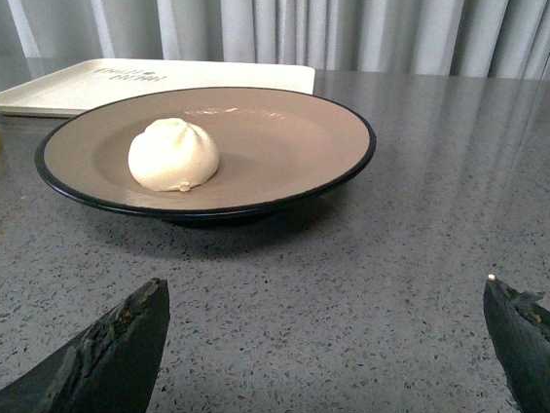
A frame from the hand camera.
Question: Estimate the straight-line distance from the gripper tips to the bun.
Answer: 15.9 cm

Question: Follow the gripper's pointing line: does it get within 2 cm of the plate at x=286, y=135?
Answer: No

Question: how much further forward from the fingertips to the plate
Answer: 22.7 cm

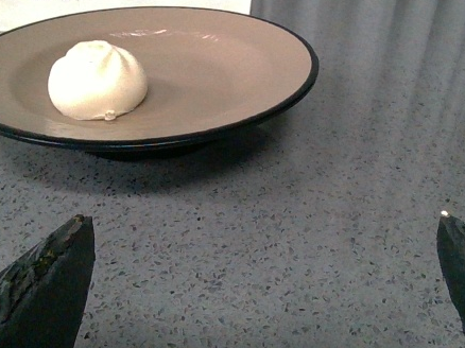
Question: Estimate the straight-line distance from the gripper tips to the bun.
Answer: 15.9 cm

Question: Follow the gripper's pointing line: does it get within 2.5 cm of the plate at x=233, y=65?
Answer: No

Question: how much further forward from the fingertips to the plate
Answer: 21.5 cm

